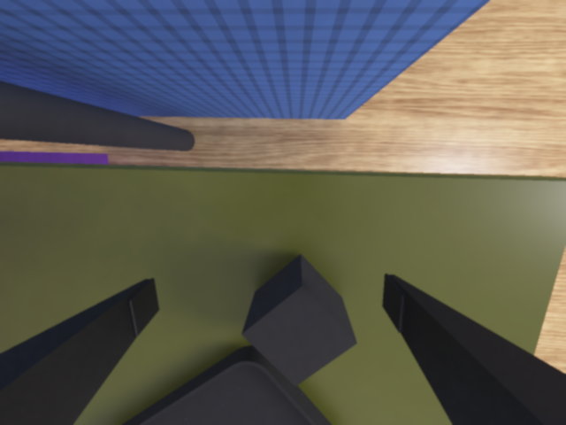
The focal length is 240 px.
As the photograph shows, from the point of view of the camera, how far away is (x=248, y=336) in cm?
13.2

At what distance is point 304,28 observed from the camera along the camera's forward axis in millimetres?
302

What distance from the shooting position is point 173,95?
0.647 meters

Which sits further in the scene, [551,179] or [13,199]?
[13,199]

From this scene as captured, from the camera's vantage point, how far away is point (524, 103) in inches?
36.45

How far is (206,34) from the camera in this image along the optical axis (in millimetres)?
323

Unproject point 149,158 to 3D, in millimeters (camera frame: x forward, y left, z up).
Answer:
(1050, 573, 230)

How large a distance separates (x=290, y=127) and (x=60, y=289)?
0.924 meters

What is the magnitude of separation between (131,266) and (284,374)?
128 mm

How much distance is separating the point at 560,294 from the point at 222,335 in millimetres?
1578

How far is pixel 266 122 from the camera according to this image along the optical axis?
3.254ft

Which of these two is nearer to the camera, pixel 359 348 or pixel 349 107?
pixel 359 348

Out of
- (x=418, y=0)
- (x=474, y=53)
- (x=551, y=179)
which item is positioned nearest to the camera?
(x=551, y=179)

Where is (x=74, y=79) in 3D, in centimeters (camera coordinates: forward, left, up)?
(52.9, 45.2, 28.9)

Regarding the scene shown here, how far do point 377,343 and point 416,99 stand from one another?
3.389 ft

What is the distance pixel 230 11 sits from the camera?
0.269 metres

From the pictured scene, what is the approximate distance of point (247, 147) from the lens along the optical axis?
3.337 feet
